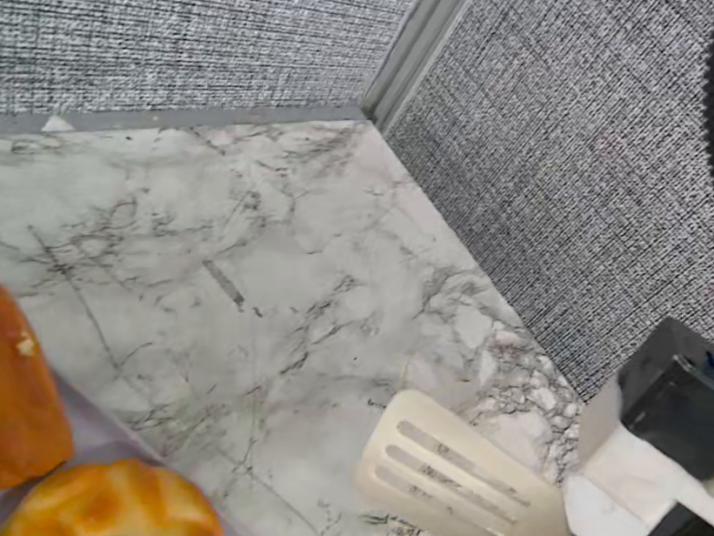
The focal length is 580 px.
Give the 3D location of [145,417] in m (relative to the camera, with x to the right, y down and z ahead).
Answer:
(-0.120, 0.082, 0.350)

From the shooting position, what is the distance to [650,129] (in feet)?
1.775

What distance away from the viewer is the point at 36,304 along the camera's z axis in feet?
1.181

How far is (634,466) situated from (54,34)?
45.7 centimetres

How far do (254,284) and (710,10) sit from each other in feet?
1.459

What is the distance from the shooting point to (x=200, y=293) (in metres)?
0.422

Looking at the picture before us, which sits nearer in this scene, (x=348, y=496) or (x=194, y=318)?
(x=348, y=496)

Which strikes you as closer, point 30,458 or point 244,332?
point 30,458

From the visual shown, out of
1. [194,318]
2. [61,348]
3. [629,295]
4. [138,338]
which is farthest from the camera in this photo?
[629,295]

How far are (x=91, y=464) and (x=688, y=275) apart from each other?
523mm

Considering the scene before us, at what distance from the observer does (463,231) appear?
710 mm

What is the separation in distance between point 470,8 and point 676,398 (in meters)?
0.582

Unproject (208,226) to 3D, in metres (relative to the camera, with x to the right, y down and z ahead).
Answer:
(-0.110, -0.028, 0.463)

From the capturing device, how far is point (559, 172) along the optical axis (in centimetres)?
61.1

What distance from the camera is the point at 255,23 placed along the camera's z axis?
0.546m

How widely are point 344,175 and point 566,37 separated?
25.7 cm

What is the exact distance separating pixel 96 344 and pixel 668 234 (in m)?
0.502

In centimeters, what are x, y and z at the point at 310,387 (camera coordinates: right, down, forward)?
(-3.0, 8.0, 41.7)

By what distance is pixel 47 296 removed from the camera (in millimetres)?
368

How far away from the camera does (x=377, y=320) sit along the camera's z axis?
491 mm

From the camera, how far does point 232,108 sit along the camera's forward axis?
1.856 feet

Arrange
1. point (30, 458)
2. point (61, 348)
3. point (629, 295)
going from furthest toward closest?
1. point (629, 295)
2. point (61, 348)
3. point (30, 458)

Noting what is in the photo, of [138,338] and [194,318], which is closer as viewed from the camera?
[138,338]
